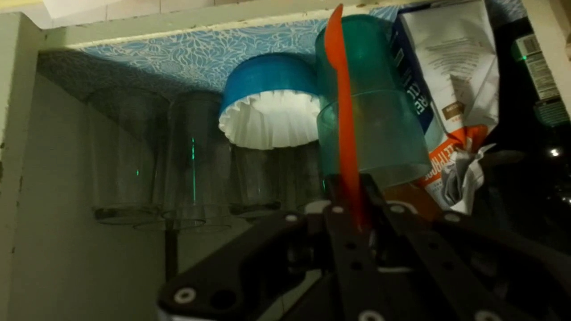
Query: Between the white bag at 455,67 and the orange spoon at 345,112, what's closest to the camera?
Result: The orange spoon is the nearer one.
Query: depth from camera for the blue dish at 272,80
(Unit: centimeters) Roughly is fine.
Result: I'd estimate 30 cm.
Query: How far away does the surface at 212,176 sit from the point where this was shot, in centimeters? Roughly is fine.
Result: Around 35 cm.
Query: distance camera the blue cup at 379,129
(Unit: centimeters) Roughly is fine.
Result: It's about 24 cm away.
